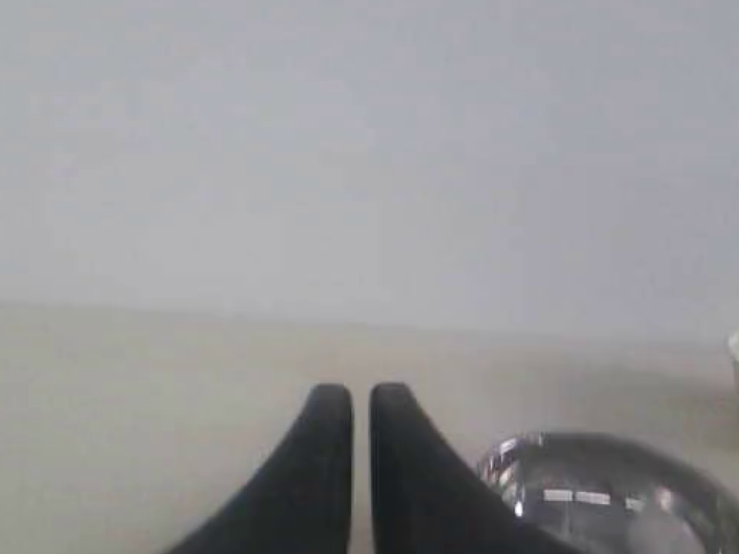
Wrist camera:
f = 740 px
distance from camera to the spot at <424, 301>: 71.5 centimetres.
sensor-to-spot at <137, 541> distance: 45.3 centimetres.
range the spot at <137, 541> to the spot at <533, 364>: 40.6 centimetres.
